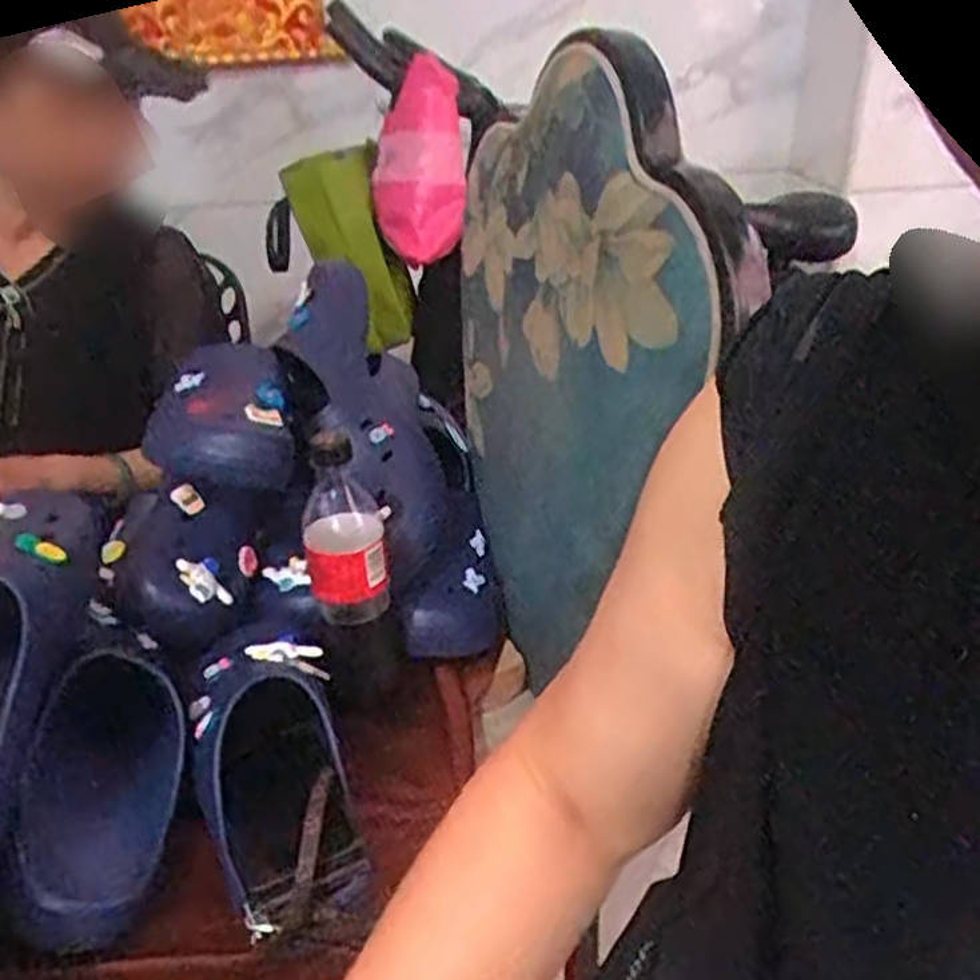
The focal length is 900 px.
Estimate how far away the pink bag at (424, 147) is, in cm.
119.0
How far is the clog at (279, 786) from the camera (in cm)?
64.5
